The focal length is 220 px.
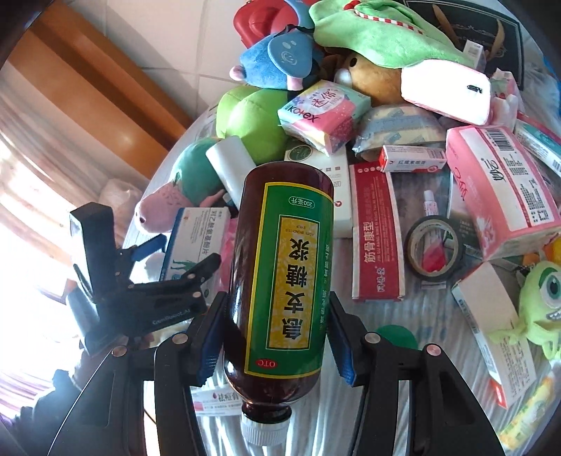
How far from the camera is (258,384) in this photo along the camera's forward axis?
75mm

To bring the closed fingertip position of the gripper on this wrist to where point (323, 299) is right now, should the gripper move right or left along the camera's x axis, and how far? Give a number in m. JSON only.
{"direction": "right", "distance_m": 0.019}

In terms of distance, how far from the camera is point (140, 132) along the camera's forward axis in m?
0.643

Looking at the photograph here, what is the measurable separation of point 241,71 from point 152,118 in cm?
64.1

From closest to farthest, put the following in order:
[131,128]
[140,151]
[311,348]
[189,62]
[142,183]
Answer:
[311,348], [189,62], [131,128], [140,151], [142,183]

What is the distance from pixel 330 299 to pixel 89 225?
16.7cm

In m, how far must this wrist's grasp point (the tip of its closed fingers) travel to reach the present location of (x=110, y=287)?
0.133

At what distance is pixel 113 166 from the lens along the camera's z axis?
3.365ft

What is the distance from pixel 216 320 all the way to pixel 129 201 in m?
1.335

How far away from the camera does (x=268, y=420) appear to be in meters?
0.071

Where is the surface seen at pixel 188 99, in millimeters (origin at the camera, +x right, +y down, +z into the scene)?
(-334, -532, 654)

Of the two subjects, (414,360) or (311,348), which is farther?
(311,348)

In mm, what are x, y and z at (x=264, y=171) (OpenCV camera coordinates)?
(-5, -32, 98)

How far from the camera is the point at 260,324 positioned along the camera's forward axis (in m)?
0.082

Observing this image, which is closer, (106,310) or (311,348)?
(311,348)

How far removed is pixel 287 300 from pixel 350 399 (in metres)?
0.092

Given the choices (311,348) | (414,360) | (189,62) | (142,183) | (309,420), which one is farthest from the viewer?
(142,183)

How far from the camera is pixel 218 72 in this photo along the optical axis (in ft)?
1.780

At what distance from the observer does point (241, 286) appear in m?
0.090

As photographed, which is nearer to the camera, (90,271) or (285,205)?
(285,205)

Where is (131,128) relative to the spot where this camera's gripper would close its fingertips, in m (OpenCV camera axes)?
(-0.560, -0.465, 0.491)

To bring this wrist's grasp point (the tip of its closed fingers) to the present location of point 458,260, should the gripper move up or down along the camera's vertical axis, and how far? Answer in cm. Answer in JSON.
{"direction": "up", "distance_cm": 2.3}

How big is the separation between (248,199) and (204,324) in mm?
58

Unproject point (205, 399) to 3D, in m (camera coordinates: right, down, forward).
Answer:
(-0.063, 0.143, 0.147)

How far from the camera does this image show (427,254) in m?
0.122

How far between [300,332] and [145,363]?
6.2 cm

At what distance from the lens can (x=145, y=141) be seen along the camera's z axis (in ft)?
2.265
